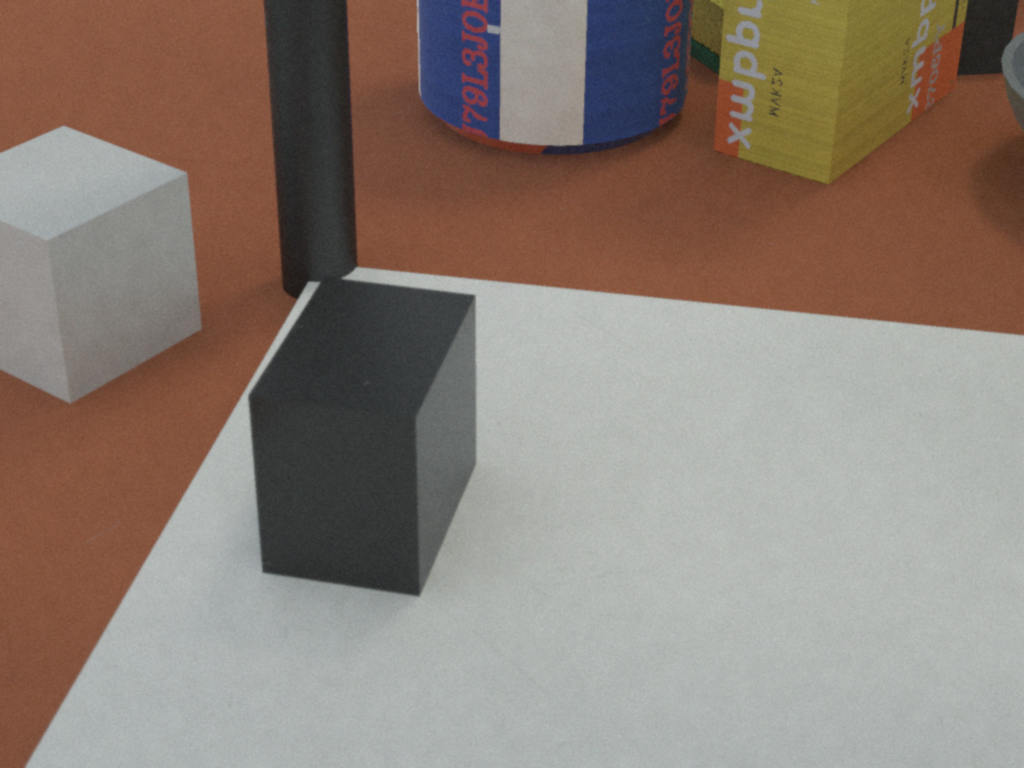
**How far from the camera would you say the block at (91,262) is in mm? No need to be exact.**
442 millimetres

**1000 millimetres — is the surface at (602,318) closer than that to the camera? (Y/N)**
Y

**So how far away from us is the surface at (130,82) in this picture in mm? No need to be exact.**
617 millimetres

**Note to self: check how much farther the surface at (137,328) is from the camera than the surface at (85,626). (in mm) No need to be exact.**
81 millimetres

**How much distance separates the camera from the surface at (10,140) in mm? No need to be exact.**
578 millimetres

